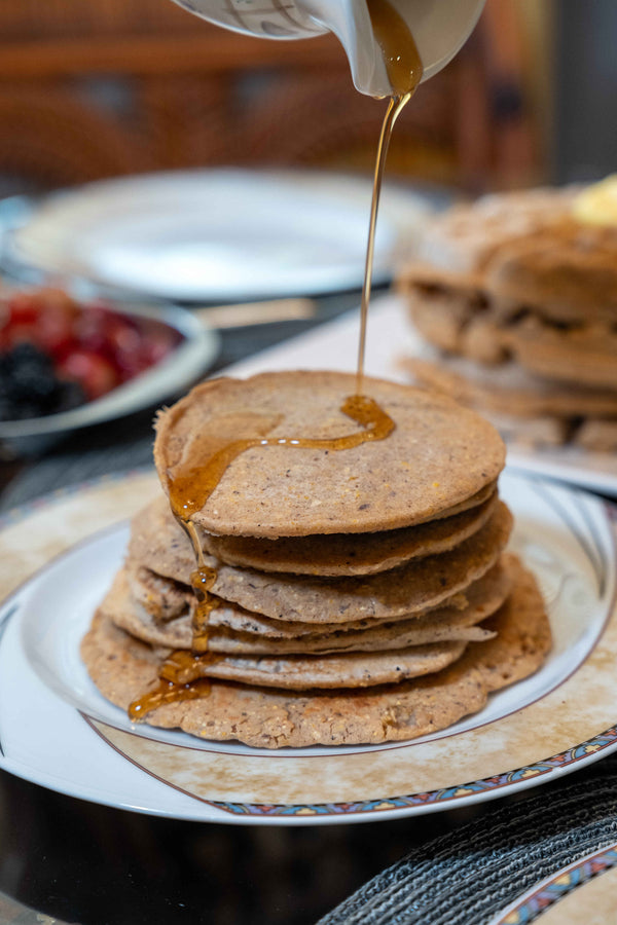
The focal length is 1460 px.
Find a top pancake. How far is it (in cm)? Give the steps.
Location: (327, 476)
Opposite edges: (154, 448), (503, 464)
Size in pixels = sqrt((503 - 154)^2 + (464 - 448)^2) = 349 px
Physical size: about 10.3 cm
Distance = focal length * physical size / size in pixels = 1460 * 10.3 / 349 = 43.1 cm
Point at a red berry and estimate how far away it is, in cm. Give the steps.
Location: (89, 372)
Opposite edges: (63, 360), (115, 385)
Size in pixels = sqrt((115 - 63)^2 + (385 - 360)^2) = 58 px
Physical size: about 2.7 cm
Distance = focal length * physical size / size in pixels = 1460 * 2.7 / 58 = 68.0 cm
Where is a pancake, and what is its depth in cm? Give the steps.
Location: (332, 707)
Opposite edges: (110, 699), (538, 666)
Size in pixels = sqrt((538 - 110)^2 + (699 - 666)^2) = 429 px
Physical size: about 12.3 cm
Distance = focal length * physical size / size in pixels = 1460 * 12.3 / 429 = 41.9 cm
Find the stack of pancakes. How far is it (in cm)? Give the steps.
Location: (325, 569)
Opposite edges: (103, 602), (514, 557)
Size in pixels = sqrt((514 - 103)^2 + (602 - 557)^2) = 413 px
Physical size: about 12.0 cm
Distance = focal length * physical size / size in pixels = 1460 * 12.0 / 413 = 42.4 cm
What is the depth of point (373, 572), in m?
0.41
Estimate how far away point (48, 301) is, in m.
0.73
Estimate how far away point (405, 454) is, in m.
0.43
